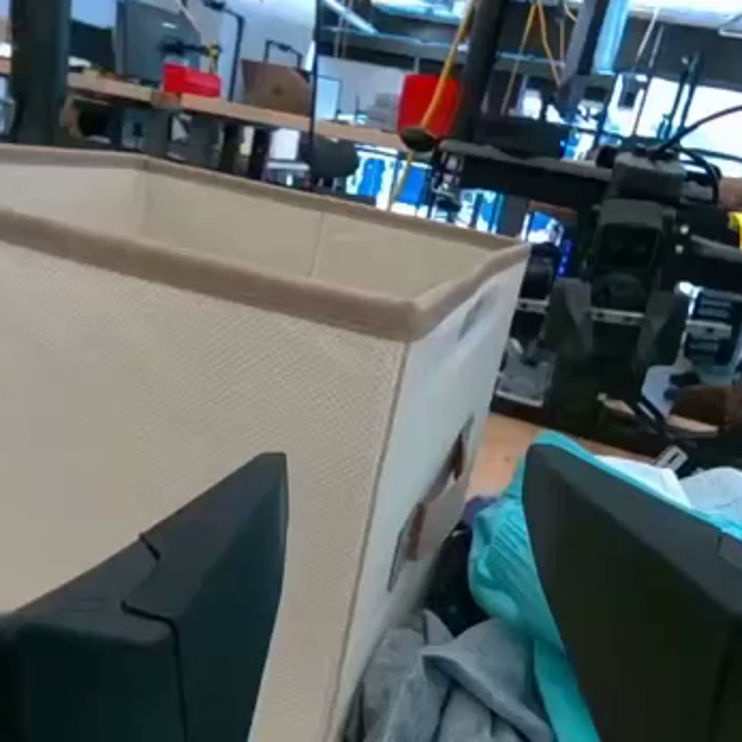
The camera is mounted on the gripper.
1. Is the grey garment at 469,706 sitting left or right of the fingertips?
right
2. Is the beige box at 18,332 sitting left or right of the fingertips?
left
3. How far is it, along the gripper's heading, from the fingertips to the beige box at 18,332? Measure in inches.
4.1 inches
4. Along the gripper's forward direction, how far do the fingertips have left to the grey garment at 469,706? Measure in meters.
0.166 meters
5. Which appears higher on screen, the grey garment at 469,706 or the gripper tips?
the gripper tips
